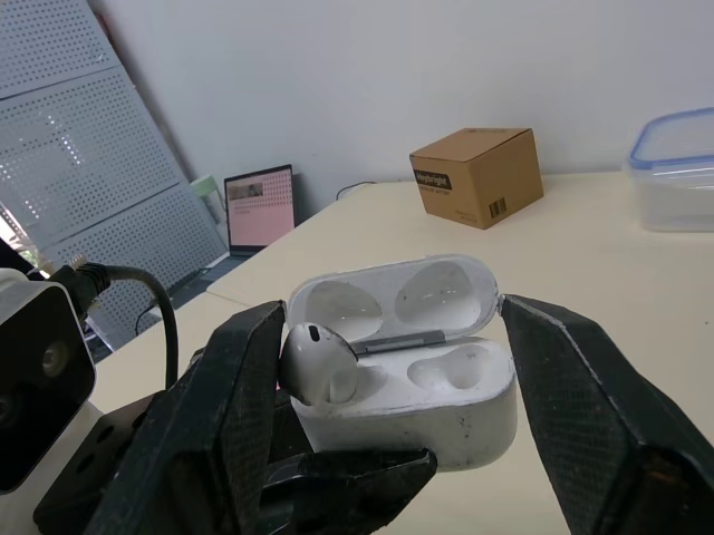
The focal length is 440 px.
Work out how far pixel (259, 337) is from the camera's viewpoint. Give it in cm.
8.0 centimeters.
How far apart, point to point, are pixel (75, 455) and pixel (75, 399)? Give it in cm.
1.9 centimeters.
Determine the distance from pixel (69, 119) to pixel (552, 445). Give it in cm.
120.2 centimeters.
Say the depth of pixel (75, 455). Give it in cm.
12.3 centimeters.
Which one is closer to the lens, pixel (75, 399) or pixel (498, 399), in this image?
Pixel (498, 399).
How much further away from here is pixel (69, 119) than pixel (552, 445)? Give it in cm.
90.2 centimeters.
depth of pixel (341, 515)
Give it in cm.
9.6 centimeters.
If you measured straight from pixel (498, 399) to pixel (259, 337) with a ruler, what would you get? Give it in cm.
5.4 centimeters.
